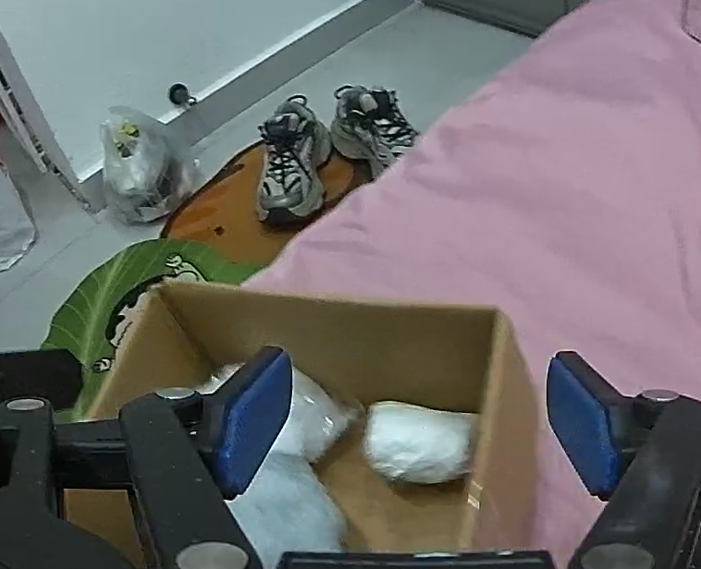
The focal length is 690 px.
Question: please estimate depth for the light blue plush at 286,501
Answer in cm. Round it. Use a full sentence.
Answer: The light blue plush at 286,501 appears at a camera distance of 25 cm.

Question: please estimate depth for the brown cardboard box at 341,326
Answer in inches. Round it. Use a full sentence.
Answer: The z-distance from the camera to the brown cardboard box at 341,326 is 11 in.

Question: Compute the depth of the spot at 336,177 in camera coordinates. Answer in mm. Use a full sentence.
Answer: From the viewpoint of this photo, the spot at 336,177 is 1202 mm away.

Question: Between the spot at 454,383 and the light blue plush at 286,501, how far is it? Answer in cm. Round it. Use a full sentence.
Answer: Taking depth into account, the light blue plush at 286,501 and the spot at 454,383 are 8 cm apart.

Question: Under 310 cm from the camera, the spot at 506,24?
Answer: yes

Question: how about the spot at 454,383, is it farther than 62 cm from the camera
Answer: no

